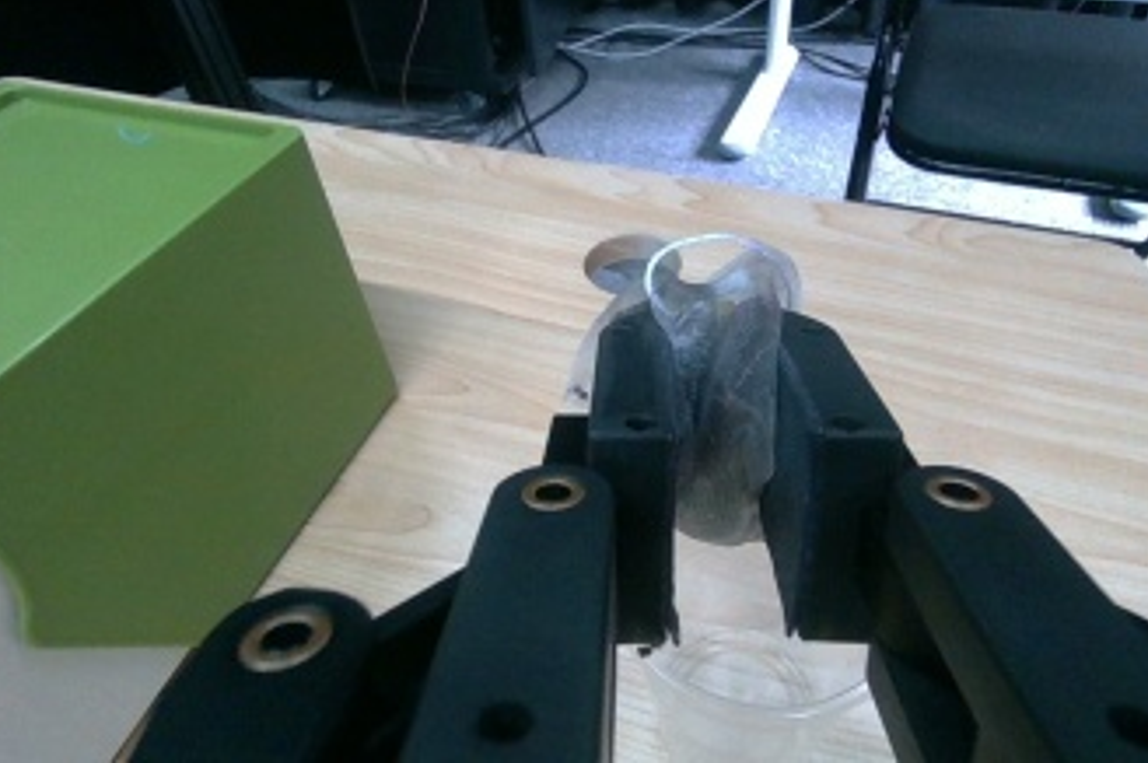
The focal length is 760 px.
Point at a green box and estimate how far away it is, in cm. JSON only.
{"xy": [134, 316], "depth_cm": 19.7}
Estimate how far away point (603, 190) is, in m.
0.438
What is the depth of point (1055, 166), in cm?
76.2
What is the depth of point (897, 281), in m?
0.372
